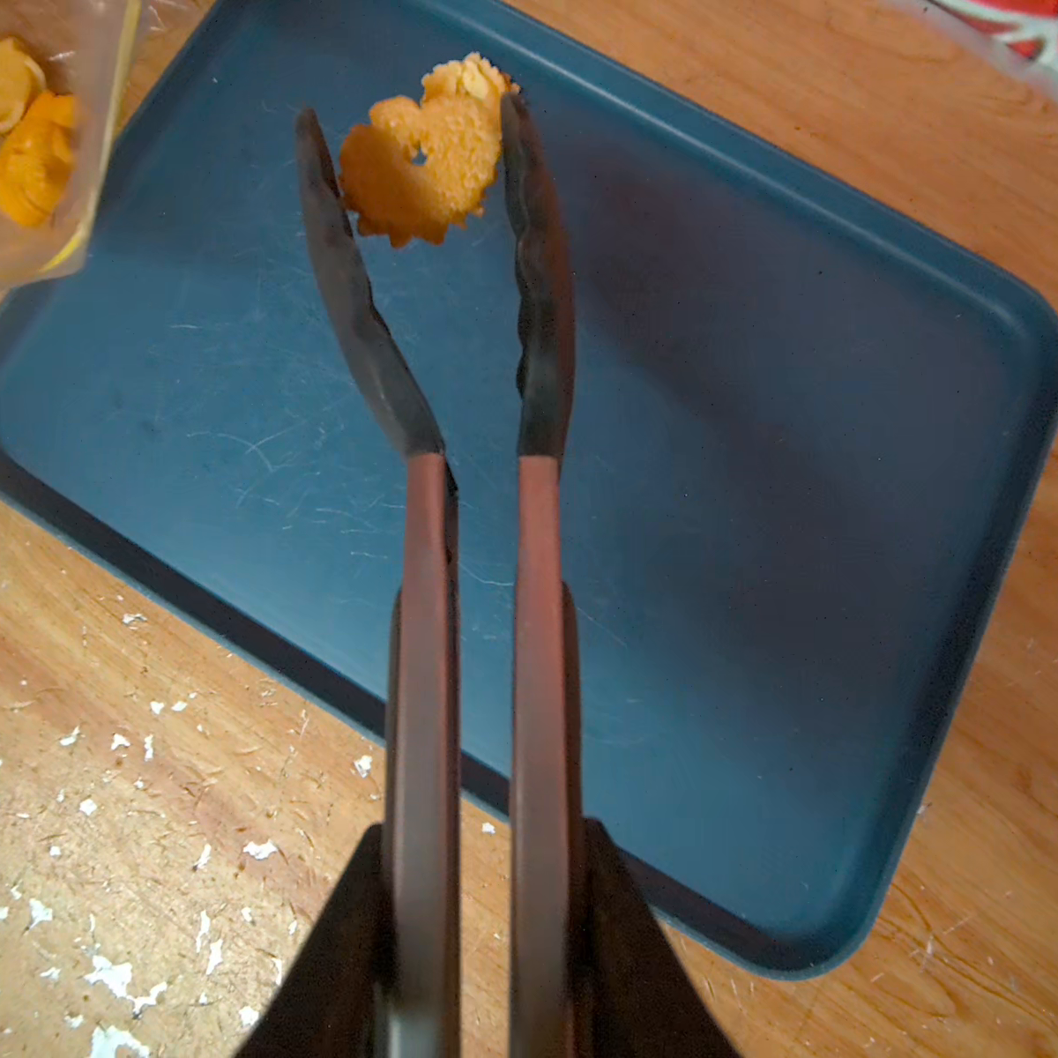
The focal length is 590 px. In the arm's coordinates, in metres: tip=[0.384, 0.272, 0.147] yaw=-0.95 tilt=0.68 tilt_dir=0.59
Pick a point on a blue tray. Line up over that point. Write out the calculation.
Blue tray: at (803, 458)
Going straight down, the gripper lands at: (489, 854)
Offset right in the picture ~ 0.131 m
Offset up in the picture ~ 0.102 m
Picture right, in the arm's axes = (cos(yaw), sin(yaw)) = (cos(-0.95), sin(-0.95)) = (0.582, -0.813)
Picture up, in the arm's axes = (-sin(yaw), cos(yaw)) = (0.813, 0.582)
Move = offset right * picture right + offset up * picture up = 0.131 * (0.582, -0.813) + 0.102 * (0.813, 0.582) = (0.159, -0.047) m
New position = tip + move = (0.384, 0.272) + (0.159, -0.047) = (0.543, 0.225) m
Length of the move = sqrt(0.159**2 + (-0.047)**2) = 0.166 m
Lined up already (within 0.02 m)? 0.166 >= 0.02, so no
